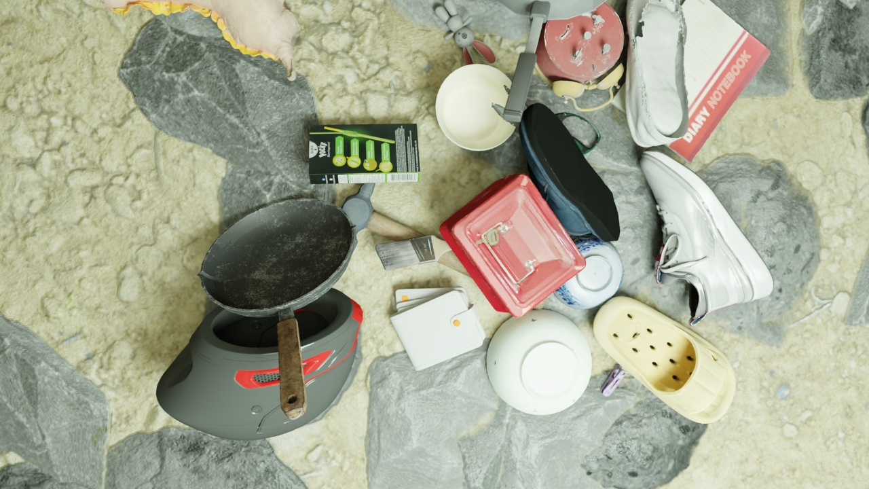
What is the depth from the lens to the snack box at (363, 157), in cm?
85.4
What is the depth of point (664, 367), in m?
0.852
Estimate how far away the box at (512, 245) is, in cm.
83.5
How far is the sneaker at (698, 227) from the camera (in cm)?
88.6
